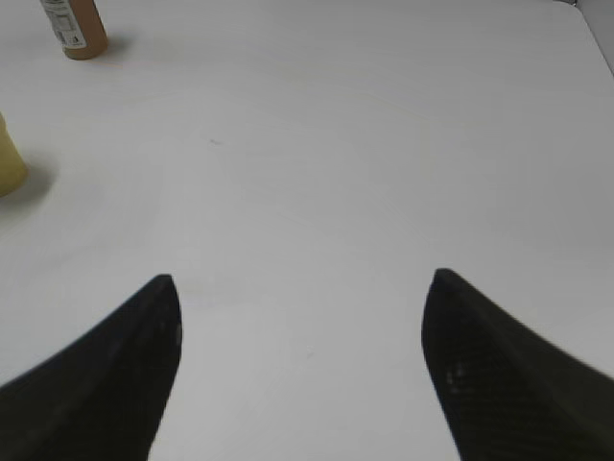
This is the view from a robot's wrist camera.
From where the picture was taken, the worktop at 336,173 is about 42.5 cm away.
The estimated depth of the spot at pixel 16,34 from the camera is 57.0 cm.
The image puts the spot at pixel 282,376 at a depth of 31.5 cm.
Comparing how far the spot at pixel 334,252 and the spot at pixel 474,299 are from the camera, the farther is the spot at pixel 334,252.
